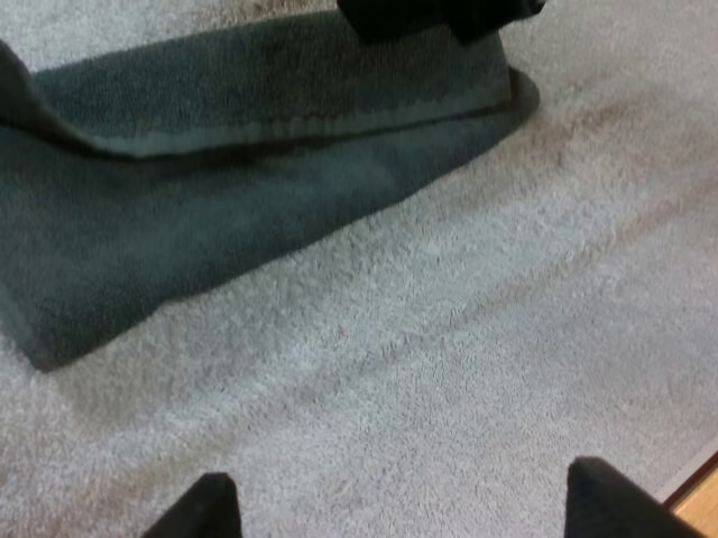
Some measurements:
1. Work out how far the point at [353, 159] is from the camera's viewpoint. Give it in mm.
332 millimetres
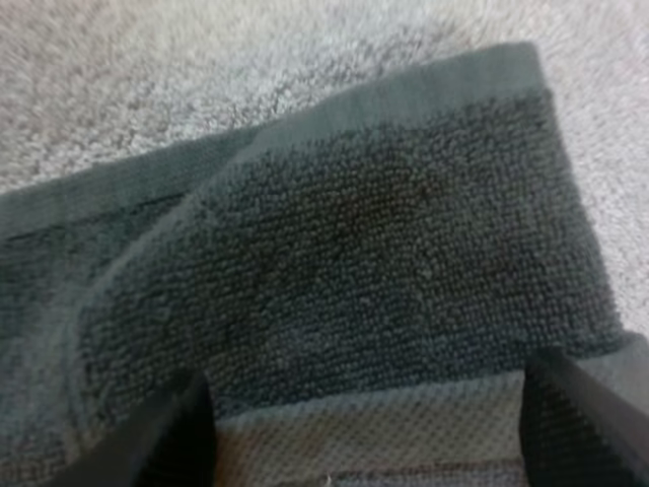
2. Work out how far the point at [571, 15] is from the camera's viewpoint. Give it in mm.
148 millimetres
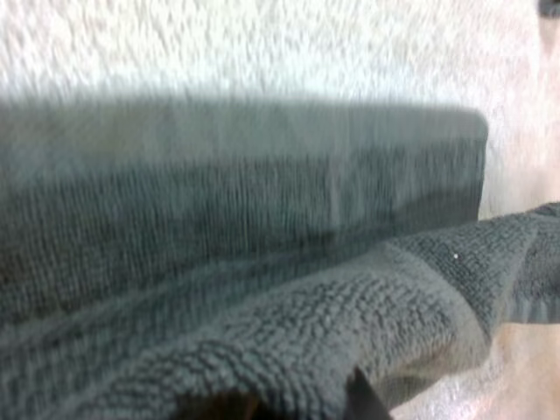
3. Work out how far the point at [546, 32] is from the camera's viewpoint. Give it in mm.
333 millimetres
